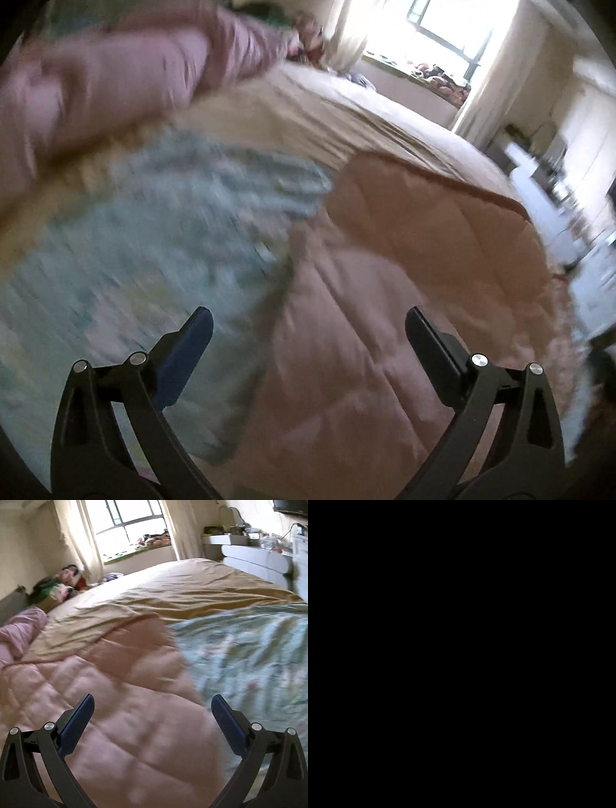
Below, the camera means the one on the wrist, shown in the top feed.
Q1. How far is the pale green cartoon-print blanket @ column 154, row 239 from where the picture was taken? Report lengths in mm.
A1. About 224 mm.

Q2. Assess if point column 112, row 202 is at a larger distance from the camera than point column 150, row 278. Return a boolean.
A2. True

Q3. Is the camera closer to point column 159, row 255 than to point column 246, row 363? Return a boolean.
A3. False

Q4. Less than 1100 mm between the lens and point column 308, row 50? Return a boolean.
A4. False

Q5. Is distance camera to point column 243, row 351 smaller than 74 mm? Return a boolean.
A5. False

Q6. How much distance separates the camera from point column 440, row 384? Report lengths in mm.
A6. About 69 mm.

